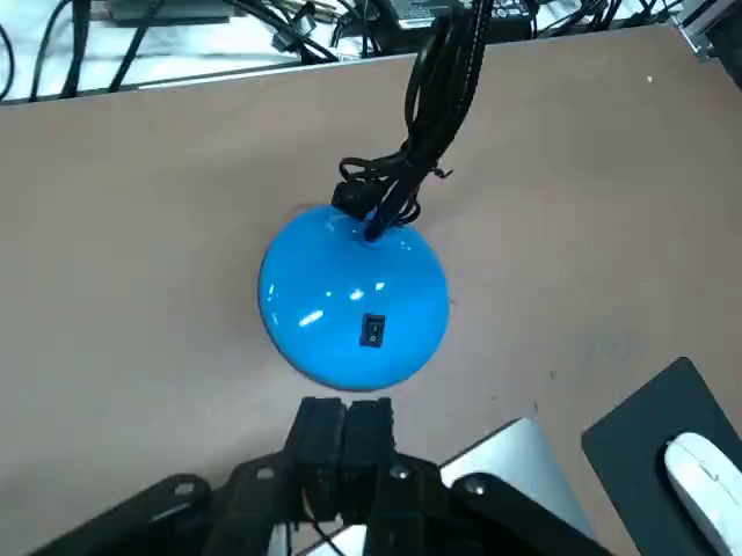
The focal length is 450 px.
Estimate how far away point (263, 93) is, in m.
0.36
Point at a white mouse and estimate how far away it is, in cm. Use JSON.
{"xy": [704, 480], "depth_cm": 34.7}
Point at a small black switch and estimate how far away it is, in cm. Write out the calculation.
Position in the image: (372, 330)
Edge pixels: (370, 345), (374, 315)
Size in pixels = √((374 − 370)² + (345 − 315)²) = 30 px
Actual size ≈ 1.9 cm
Depth = focal length × actual size / size in pixels = 450 × 1.9 / 30 = 28.5 cm
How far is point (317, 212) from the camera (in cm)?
32.4
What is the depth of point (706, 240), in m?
0.49
